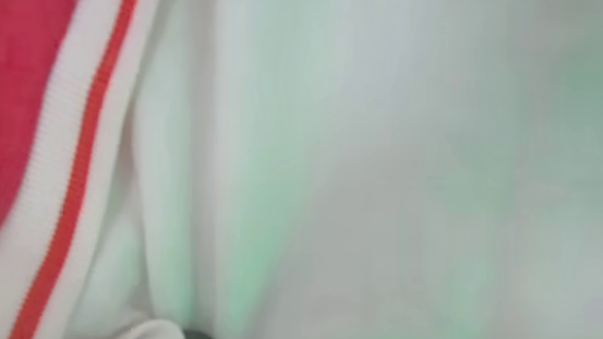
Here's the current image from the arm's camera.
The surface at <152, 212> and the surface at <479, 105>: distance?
Approximately 5.1 cm.
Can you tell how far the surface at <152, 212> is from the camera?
Approximately 8.8 cm.
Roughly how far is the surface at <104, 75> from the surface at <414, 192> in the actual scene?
Approximately 5.2 cm.
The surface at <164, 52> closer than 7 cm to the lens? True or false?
False.
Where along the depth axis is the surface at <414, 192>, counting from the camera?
Approximately 8.4 cm.
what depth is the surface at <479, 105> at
Approximately 8.3 cm.
